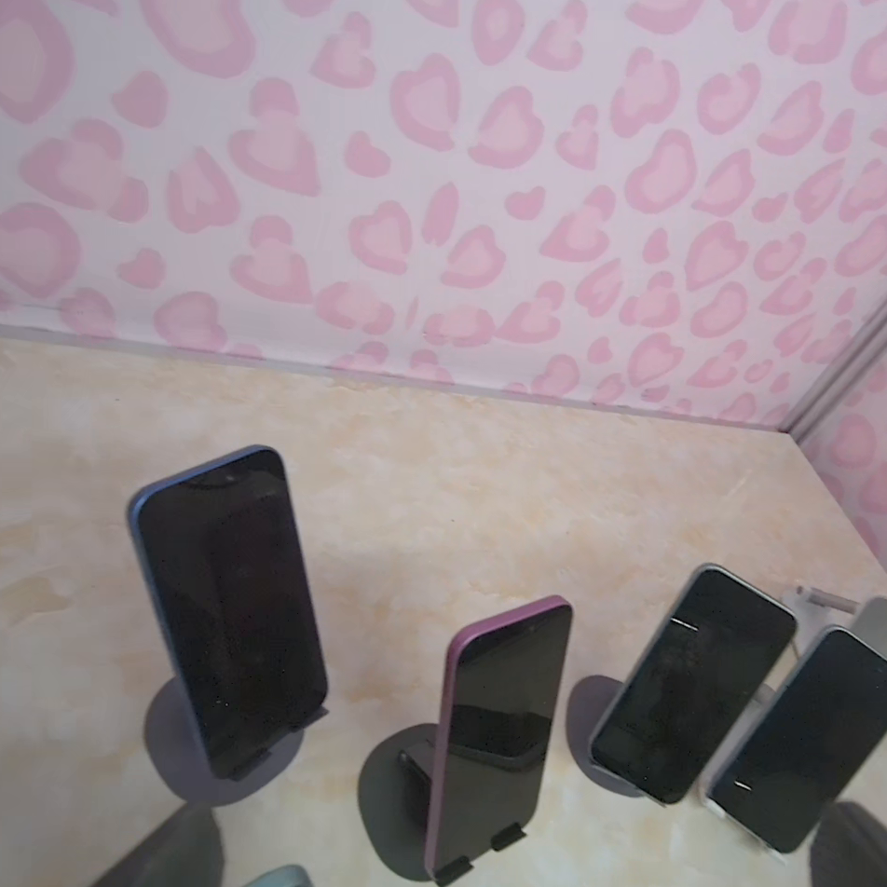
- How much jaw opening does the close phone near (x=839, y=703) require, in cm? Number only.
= 7
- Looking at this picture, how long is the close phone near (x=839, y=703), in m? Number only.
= 0.15
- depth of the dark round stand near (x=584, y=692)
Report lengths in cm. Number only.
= 48
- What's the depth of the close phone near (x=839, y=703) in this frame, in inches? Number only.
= 17
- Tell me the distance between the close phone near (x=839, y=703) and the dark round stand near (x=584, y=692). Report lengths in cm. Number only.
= 18
